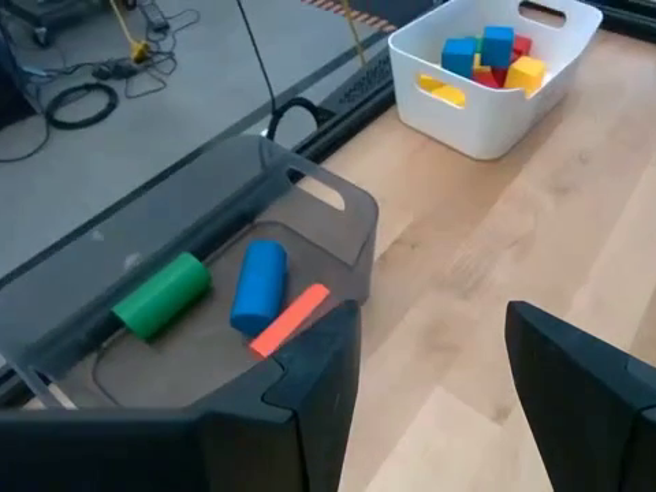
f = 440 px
nearest to cam (the blue block at pixel (499,34)|the green cylinder) = green cylinder
measured depth of the red block at pixel (526,45) (cm) = 49.1
the green cylinder width (cm) = 2.9
